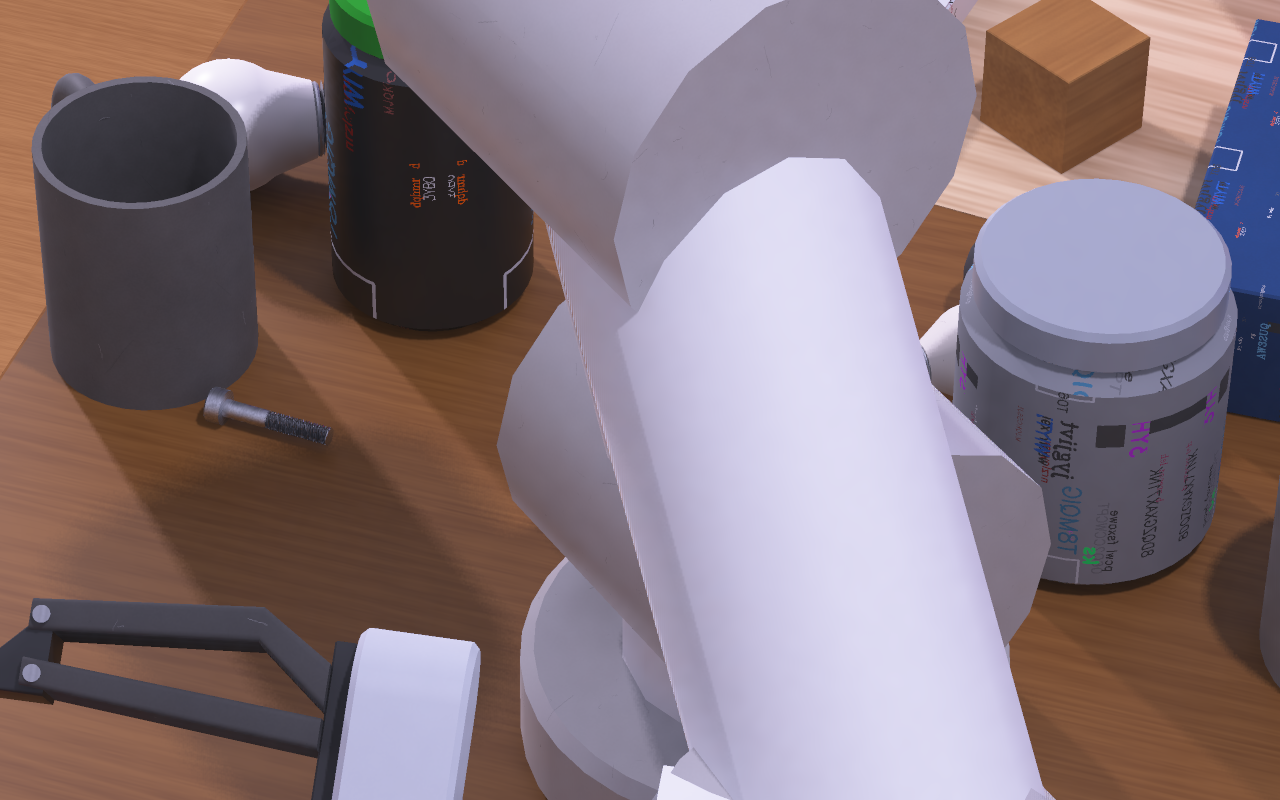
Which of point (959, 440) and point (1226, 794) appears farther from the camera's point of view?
point (1226, 794)

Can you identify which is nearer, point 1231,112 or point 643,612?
point 643,612

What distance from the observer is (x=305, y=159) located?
5.194 ft

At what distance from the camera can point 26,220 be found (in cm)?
277.3

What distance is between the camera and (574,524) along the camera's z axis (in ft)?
4.38

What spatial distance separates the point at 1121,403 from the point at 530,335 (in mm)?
227

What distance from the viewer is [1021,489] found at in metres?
1.31

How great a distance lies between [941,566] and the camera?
46.22 inches

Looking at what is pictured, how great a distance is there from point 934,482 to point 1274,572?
0.845 feet

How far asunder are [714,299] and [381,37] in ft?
0.42

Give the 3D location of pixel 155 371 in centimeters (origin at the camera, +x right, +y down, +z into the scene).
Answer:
(-15.2, -0.9, 150.2)

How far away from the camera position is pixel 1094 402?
139.9cm

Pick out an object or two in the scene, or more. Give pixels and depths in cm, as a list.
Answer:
- bolt (261,417): 149.8 cm
- block (1064,80): 158.1 cm

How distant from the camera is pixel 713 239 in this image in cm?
117.0

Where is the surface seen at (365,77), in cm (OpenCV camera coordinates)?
(-8.4, -9.9, 147.4)

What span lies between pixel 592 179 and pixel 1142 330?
0.28 m

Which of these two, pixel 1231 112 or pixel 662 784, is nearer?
pixel 662 784

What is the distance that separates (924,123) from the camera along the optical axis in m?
1.20
